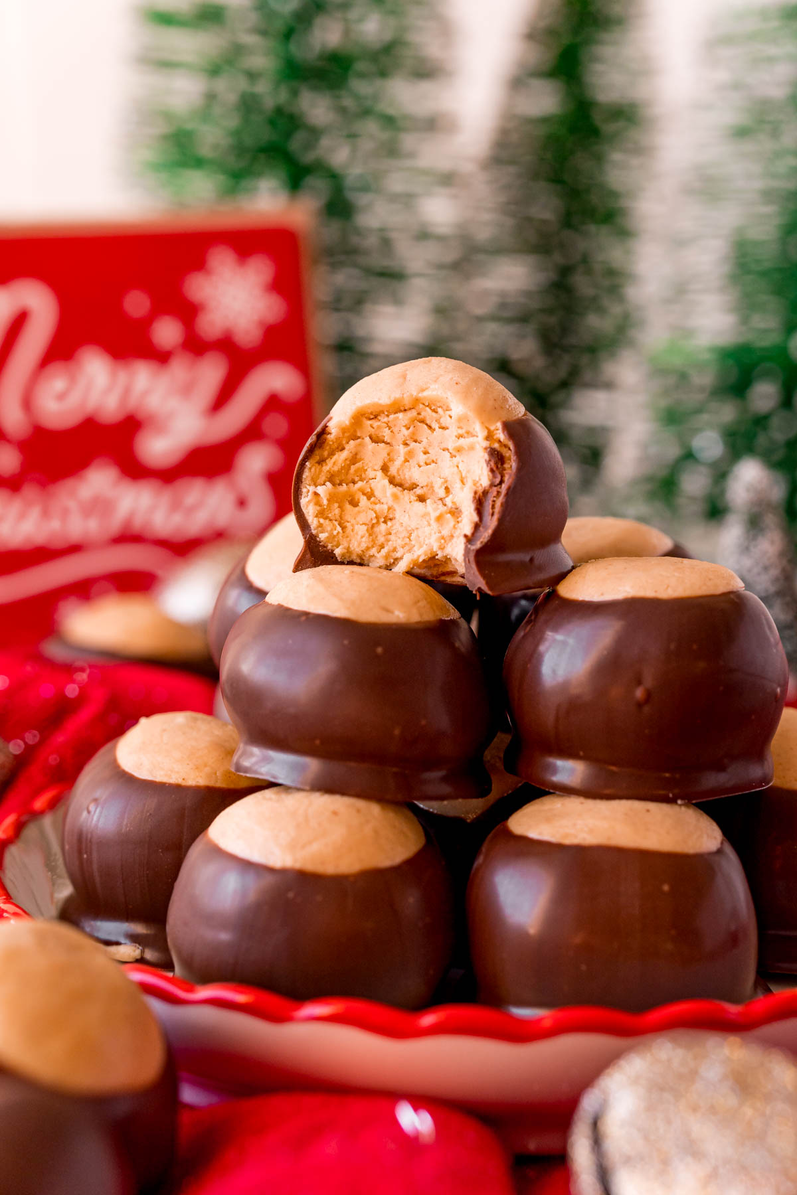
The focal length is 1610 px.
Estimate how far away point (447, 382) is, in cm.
20.7
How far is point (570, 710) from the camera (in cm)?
19.3
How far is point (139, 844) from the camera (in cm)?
20.5
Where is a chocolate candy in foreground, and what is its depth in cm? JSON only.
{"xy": [608, 907], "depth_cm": 18.3}
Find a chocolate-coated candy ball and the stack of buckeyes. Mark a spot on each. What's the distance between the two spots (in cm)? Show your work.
Chocolate-coated candy ball: at (313, 900), depth ≈ 18.4 cm
Stack of buckeyes: at (429, 741), depth ≈ 19.4 cm
Offset across the image ≈ 2.2 cm
Depth offset = 19.4 - 18.4 = 1.0 cm
Total distance = sqrt(offset across the image^2 + depth offset^2) = sqrt(2.2^2 + 1.0^2) = 2.4 cm
